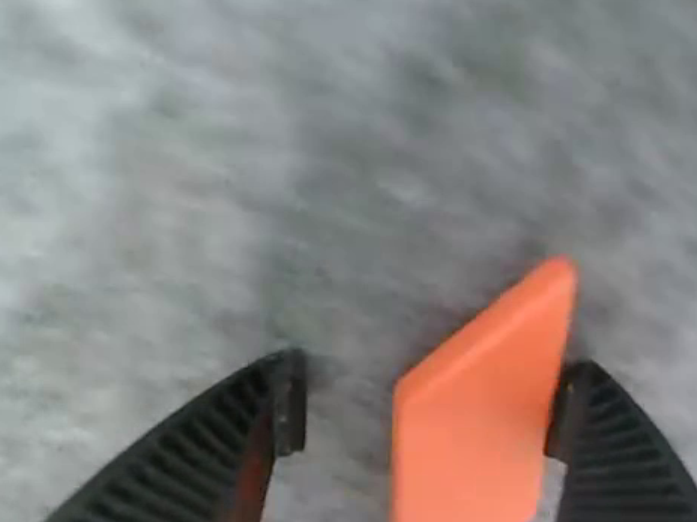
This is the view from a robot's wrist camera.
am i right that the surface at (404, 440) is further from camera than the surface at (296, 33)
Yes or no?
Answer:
Yes.
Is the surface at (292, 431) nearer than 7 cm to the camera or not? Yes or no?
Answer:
No.
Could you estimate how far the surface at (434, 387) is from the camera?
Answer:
11.6 cm.
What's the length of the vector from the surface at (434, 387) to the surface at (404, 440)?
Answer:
1.2 cm.
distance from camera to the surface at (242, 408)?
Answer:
10.9 cm.
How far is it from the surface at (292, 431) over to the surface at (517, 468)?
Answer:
4.3 cm.
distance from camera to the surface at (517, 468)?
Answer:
12.6 cm.
